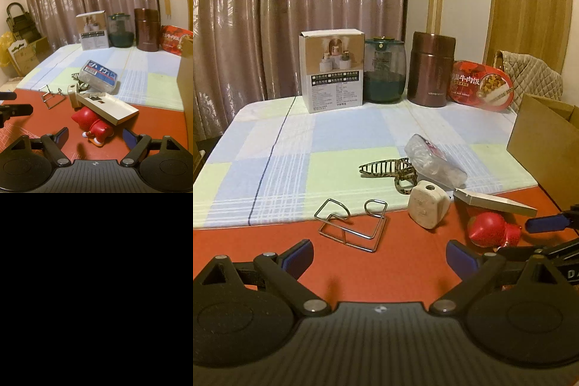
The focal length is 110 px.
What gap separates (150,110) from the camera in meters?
0.20

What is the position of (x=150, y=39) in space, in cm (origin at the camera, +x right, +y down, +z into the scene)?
(22.5, -24.0, 38.0)

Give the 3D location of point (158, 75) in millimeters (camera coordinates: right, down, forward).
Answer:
(182, -65, 285)

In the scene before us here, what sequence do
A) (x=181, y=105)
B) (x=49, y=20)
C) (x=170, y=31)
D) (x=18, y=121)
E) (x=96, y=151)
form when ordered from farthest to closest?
(x=49, y=20) → (x=170, y=31) → (x=18, y=121) → (x=181, y=105) → (x=96, y=151)

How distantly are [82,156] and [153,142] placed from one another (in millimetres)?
122

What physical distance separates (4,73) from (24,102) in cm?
142.0

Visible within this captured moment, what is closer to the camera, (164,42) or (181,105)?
(181,105)

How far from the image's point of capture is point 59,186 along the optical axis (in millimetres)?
35

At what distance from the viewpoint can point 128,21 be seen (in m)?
0.40

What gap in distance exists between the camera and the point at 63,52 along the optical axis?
0.56 metres

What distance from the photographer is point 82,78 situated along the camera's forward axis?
248 millimetres

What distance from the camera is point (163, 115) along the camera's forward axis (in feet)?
0.62

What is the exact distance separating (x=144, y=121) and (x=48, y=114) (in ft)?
0.69

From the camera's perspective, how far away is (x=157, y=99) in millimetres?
221

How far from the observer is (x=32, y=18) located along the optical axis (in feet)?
4.35

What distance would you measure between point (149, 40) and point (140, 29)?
59 mm

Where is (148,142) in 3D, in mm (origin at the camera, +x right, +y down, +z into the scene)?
(43, 37, 78)

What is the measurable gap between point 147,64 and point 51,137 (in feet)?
1.17

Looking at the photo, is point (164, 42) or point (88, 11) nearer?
point (164, 42)

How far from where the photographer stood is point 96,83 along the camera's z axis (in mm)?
244

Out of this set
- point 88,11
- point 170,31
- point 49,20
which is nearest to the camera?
point 170,31

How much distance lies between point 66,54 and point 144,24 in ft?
1.31

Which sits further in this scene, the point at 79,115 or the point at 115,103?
the point at 115,103
